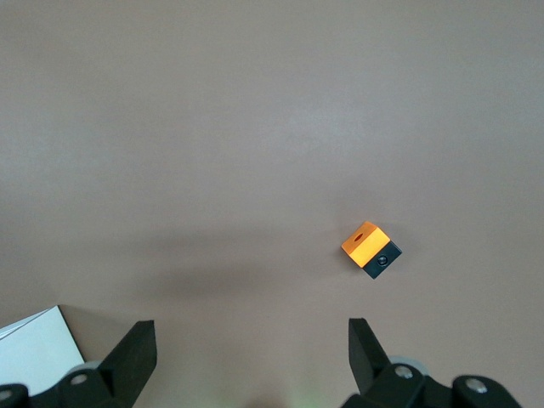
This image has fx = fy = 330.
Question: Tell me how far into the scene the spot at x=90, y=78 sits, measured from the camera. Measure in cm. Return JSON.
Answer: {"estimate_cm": 61.9}

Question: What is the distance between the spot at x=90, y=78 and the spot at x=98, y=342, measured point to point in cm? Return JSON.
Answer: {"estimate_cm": 52.9}

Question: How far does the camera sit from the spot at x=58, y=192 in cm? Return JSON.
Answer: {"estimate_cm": 64.3}

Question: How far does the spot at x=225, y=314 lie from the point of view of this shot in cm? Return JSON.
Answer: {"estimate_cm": 66.9}

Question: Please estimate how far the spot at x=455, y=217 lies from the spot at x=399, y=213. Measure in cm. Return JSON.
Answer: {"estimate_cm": 11.0}

